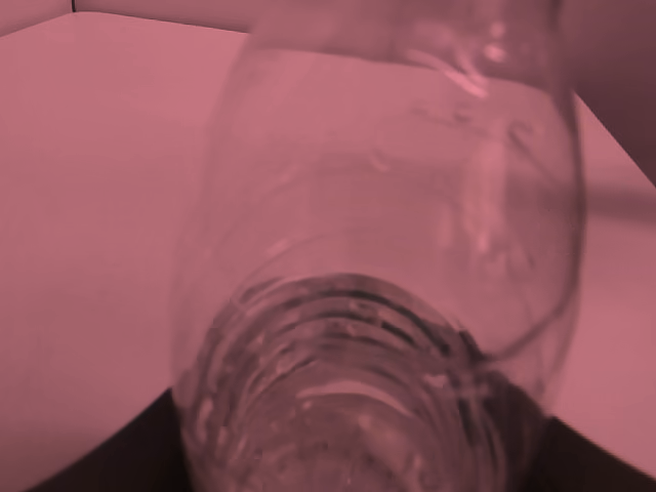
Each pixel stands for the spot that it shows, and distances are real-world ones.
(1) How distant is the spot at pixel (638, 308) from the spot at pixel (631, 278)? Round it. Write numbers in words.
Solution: Two centimetres.
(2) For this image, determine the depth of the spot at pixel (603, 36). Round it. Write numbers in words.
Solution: Forty-four centimetres.
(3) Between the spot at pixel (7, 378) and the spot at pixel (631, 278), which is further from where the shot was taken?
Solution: The spot at pixel (631, 278).
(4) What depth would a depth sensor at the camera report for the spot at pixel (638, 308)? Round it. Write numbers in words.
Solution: Twenty-four centimetres.
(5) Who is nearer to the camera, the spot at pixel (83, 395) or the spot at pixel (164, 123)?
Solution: The spot at pixel (83, 395).
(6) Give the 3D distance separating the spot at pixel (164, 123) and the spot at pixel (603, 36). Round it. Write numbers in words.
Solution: Thirty-seven centimetres.
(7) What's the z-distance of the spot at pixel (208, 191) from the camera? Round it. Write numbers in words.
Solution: Twenty-eight centimetres.
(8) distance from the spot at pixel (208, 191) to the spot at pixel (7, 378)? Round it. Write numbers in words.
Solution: Thirteen centimetres.
